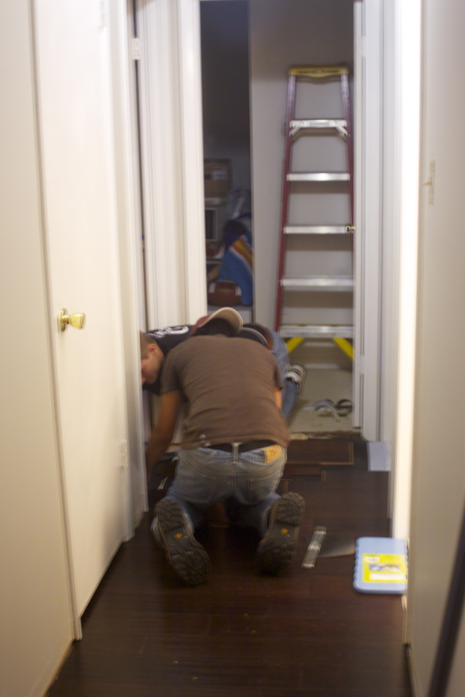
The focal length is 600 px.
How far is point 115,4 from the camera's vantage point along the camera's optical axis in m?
1.99

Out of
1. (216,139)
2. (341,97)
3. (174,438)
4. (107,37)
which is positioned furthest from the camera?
(216,139)

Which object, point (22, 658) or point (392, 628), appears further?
point (392, 628)

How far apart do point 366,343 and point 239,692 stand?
1.83m

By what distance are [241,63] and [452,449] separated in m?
4.66

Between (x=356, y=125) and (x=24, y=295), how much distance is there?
2.07 metres

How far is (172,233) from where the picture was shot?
261cm

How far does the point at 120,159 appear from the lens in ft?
6.78

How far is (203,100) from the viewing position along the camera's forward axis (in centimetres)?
543

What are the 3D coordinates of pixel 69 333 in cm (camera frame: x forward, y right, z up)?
(157, -43, 4)

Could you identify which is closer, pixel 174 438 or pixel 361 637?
pixel 361 637

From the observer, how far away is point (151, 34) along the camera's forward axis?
245 centimetres

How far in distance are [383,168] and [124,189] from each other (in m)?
1.31

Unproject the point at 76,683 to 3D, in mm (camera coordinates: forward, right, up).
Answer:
(1447, -377, -811)

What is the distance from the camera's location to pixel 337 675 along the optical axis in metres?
1.44

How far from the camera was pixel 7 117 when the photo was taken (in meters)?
1.23

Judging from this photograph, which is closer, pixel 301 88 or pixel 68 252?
pixel 68 252

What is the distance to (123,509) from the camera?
2084 millimetres

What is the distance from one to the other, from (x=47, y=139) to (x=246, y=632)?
1364 millimetres

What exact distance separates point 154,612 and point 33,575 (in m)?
0.49

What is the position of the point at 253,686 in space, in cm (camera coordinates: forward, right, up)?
(141, 5, -80)

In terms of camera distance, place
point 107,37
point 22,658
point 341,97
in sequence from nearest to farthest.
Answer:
1. point 22,658
2. point 107,37
3. point 341,97

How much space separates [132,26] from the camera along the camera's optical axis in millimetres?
2428
